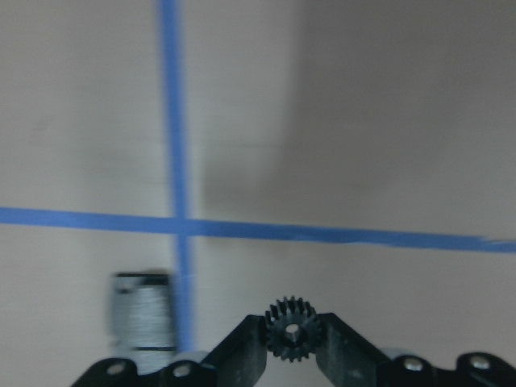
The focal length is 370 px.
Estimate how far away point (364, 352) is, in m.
0.107
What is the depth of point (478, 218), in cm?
18.9
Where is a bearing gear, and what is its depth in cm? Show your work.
Location: (294, 328)
Opposite edges: (292, 297), (295, 358)
Apparent size = √((295 − 292)² + (358 − 297)²) = 61 px
Physical size ≈ 2.0 cm
Depth = focal length × physical size ÷ apparent size = 370 × 2.0 ÷ 61 = 12.1 cm
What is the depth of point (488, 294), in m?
0.202
